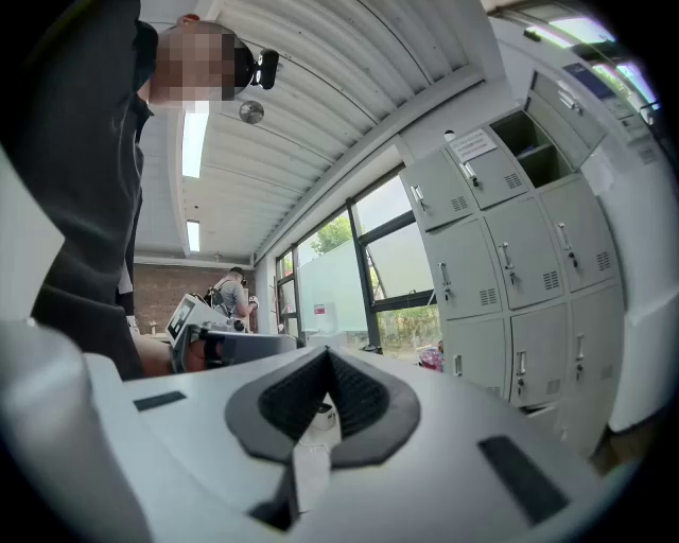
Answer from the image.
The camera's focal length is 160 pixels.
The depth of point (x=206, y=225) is 2.492 m.
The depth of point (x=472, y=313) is 0.586 m.
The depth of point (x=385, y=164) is 1.665 m.
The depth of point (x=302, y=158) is 1.736 m.
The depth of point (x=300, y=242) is 3.292 m.
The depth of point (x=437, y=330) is 1.376 m.
